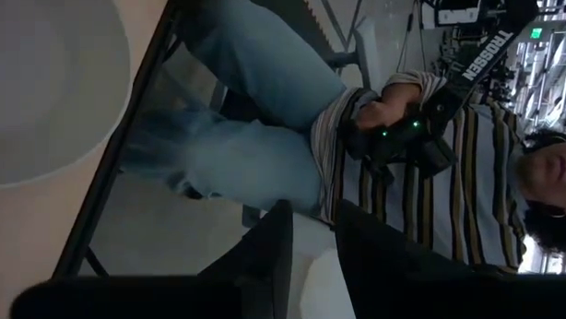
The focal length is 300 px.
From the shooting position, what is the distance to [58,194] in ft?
0.916

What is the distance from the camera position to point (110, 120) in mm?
248

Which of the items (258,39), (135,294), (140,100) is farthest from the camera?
(258,39)

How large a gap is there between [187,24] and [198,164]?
0.814 feet

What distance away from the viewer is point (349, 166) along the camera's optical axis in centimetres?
61.7

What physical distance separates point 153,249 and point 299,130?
71.7 cm

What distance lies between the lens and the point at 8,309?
0.869 feet

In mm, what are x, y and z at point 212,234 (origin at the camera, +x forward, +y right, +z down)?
(1279, -301, 322)

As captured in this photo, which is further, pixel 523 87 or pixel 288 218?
pixel 523 87

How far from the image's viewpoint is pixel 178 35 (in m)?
0.353

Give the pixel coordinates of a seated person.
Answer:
(411, 206)

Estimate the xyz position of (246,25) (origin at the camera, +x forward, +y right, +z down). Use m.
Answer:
(0.616, -0.075, -0.277)

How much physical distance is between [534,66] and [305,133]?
367.5 centimetres

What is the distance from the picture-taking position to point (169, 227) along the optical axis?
3.568 ft

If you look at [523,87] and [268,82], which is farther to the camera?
[523,87]

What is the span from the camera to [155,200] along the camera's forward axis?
102.8 cm

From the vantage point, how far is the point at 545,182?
1.589ft

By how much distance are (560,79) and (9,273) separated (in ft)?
13.761
